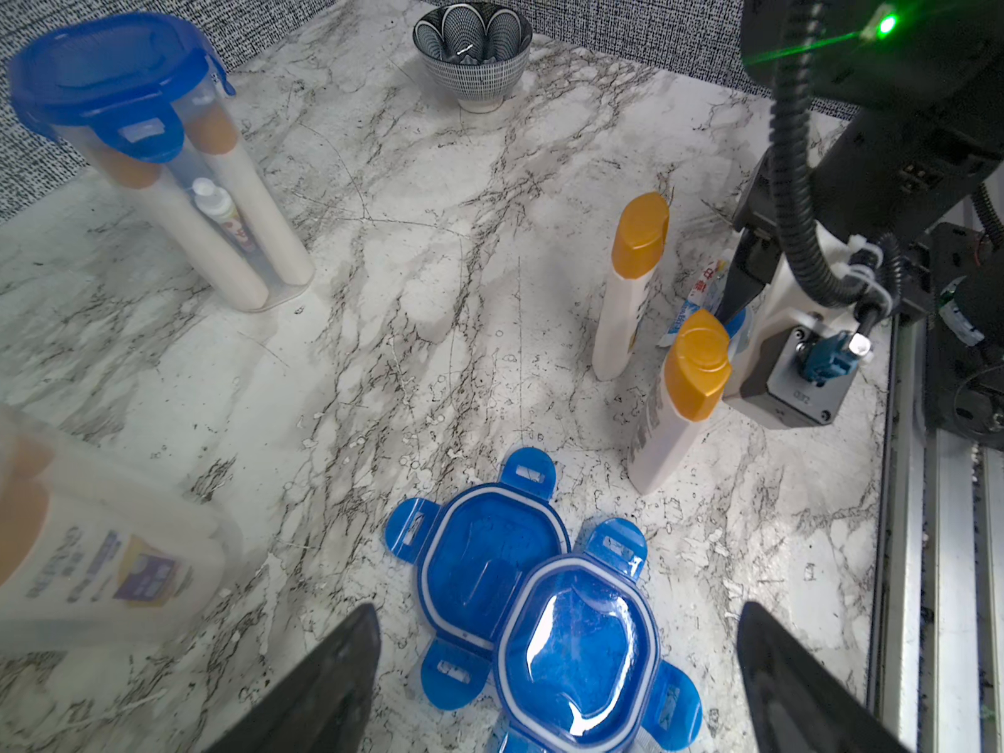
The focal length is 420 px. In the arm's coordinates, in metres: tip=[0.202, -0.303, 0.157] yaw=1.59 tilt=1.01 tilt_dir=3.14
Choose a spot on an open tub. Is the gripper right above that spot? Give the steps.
Open tub: pixel (128, 561)
Going straight down, the gripper lands at: (539, 637)
Offset right in the picture ≈ -0.170 m
Offset up in the picture ≈ 0.024 m
Picture right, in the arm's axes = (cos(yaw), sin(yaw)) = (cos(1.59), sin(1.59)) = (-0.019, 1.000)
Picture up, in the arm's axes = (-sin(yaw), cos(yaw)) = (-1.000, -0.019)
Move = offset right × picture right + offset up × picture up = -0.170 × (-0.019, 1.000) + 0.024 × (-1.000, -0.019) = (-0.021, -0.170) m
Target = tip + move = (0.202, -0.303) + (-0.021, -0.170) = (0.181, -0.473) m
Length of the move = √((-0.021)² + (-0.170)²) = 0.171 m
Lined up (within 0.02 m)? 0.171 ≥ 0.02, so no
